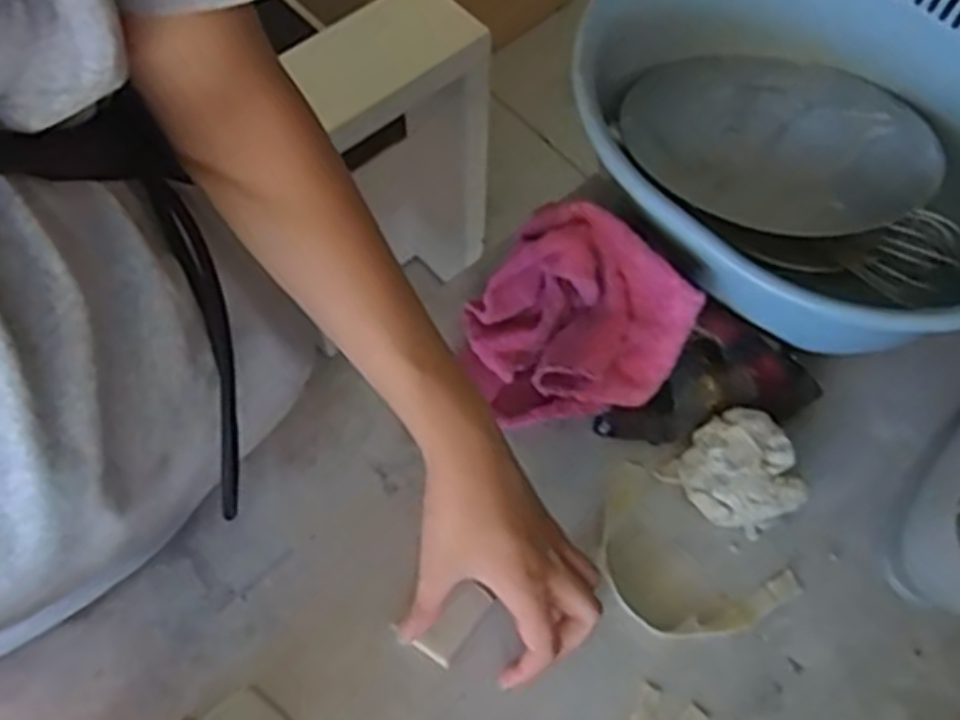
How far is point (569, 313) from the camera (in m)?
0.51
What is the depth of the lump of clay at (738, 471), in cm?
52.8
